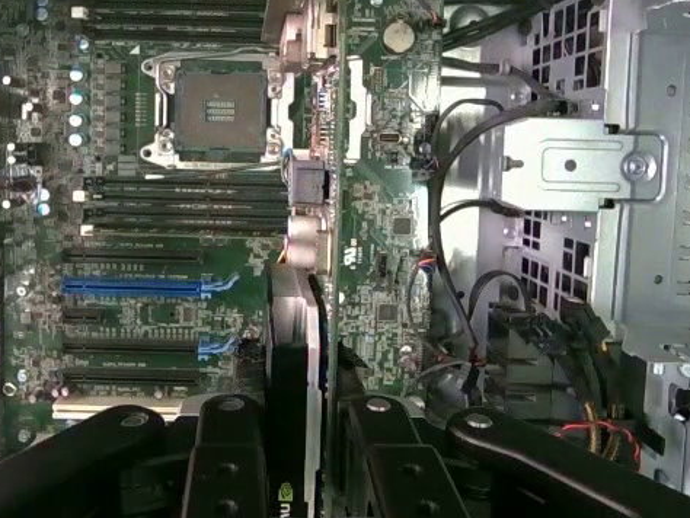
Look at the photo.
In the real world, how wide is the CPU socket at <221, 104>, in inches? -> My estimate is 3.3 in.
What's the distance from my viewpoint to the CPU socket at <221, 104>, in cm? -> Somewhere near 37.1 cm.
